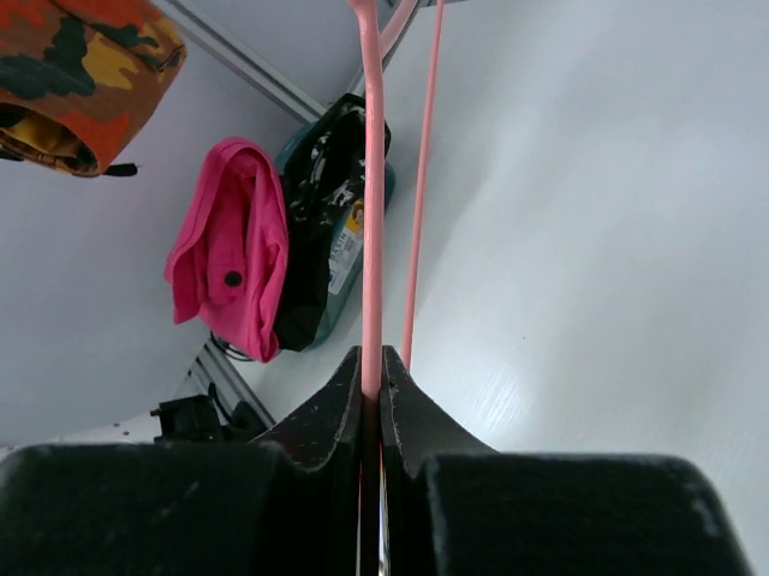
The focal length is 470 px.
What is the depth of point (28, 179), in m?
0.645
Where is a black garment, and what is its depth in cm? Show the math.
Position in the image: (325, 179)
Opposite edges: (315, 335), (326, 113)
Apparent size = sqrt((326 - 315)^2 + (335 - 113)^2) = 222 px
True size: about 26.4 cm
Depth = focal length * true size / apparent size = 470 * 26.4 / 222 = 55.9 cm
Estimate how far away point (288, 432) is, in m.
0.082
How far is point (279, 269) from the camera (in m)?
0.523
